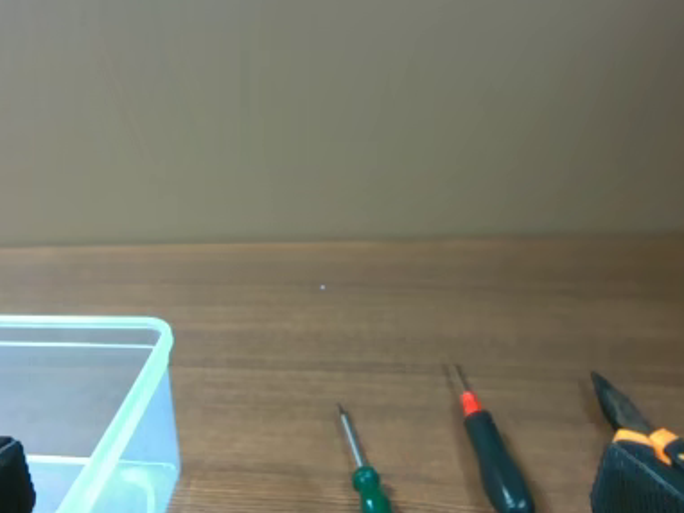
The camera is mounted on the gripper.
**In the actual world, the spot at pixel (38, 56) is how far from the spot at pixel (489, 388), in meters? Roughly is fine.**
0.54 m or so.

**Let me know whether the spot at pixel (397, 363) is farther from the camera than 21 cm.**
yes

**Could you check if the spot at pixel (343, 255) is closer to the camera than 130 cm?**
yes

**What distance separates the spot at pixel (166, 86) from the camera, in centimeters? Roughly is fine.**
About 59 cm.

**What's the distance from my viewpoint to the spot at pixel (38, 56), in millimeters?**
The depth is 581 mm.

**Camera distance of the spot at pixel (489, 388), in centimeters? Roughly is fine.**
The camera is 40 cm from the spot at pixel (489, 388).

